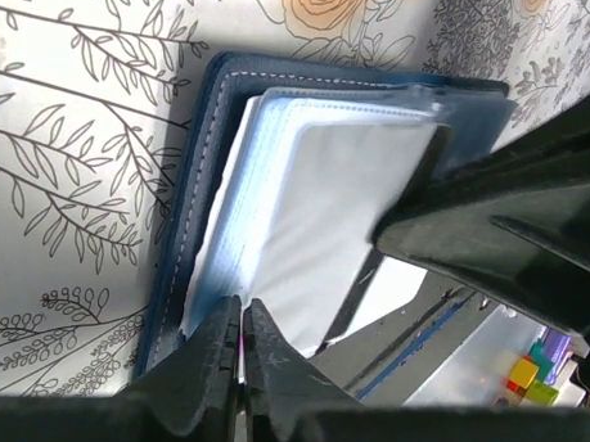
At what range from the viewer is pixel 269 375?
8.9 cm

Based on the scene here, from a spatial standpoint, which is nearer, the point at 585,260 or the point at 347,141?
the point at 347,141

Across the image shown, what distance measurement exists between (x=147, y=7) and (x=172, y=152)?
0.031 meters

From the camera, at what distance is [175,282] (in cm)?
12.9

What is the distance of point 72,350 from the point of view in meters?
0.118

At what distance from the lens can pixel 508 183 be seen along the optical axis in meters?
0.165

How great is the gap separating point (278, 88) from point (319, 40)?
28 mm

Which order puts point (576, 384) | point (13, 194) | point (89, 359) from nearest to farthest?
1. point (13, 194)
2. point (89, 359)
3. point (576, 384)

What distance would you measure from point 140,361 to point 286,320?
0.166 ft

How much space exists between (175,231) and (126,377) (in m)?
0.042

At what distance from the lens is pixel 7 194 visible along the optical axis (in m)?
0.090

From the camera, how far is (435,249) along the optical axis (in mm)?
176

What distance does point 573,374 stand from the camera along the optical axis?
1.453m

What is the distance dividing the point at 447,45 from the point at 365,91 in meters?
0.071

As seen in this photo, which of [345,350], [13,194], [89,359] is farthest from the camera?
[345,350]

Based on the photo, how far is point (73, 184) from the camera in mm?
100

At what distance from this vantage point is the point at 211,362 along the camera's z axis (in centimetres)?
9.5

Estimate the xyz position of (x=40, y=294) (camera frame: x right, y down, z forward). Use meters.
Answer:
(-0.050, 0.015, 0.104)

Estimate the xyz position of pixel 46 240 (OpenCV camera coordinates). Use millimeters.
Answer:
(-47, 4, 101)

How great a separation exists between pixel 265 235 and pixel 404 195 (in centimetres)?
5.5

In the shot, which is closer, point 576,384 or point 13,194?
point 13,194

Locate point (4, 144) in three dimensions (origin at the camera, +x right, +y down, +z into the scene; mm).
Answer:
(-47, -13, 87)

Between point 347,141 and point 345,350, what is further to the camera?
point 345,350
